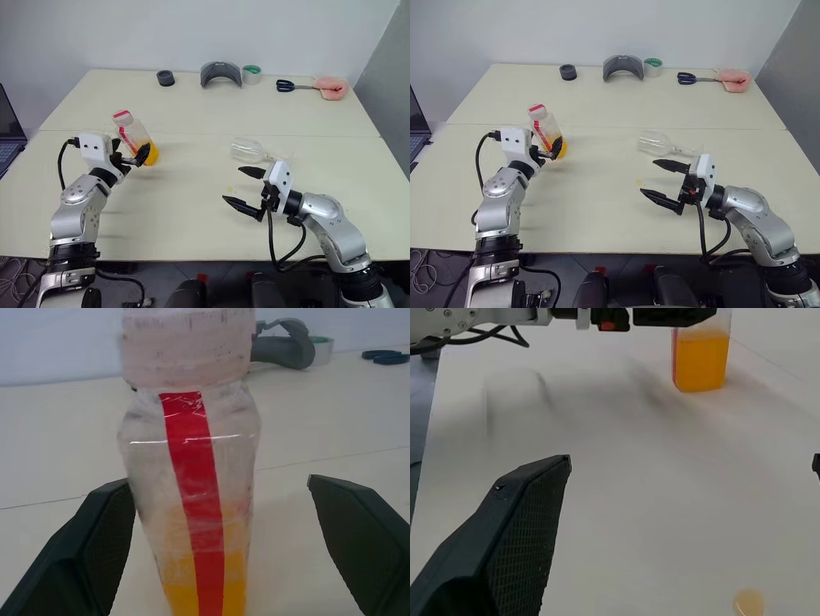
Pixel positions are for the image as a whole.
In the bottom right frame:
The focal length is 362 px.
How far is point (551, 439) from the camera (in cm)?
32.3
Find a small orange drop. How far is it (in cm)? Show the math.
Pixel: (748, 606)
Edges: (733, 605), (764, 605)
Size in pixels = 764 − 733 = 31 px
Real size ≈ 1.7 cm
Depth = focal length × real size ÷ size in pixels = 362 × 1.7 ÷ 31 = 19.9 cm
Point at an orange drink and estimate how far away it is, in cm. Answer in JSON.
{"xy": [702, 363], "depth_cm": 37.8}
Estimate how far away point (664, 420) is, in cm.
34.7
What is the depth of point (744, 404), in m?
0.37
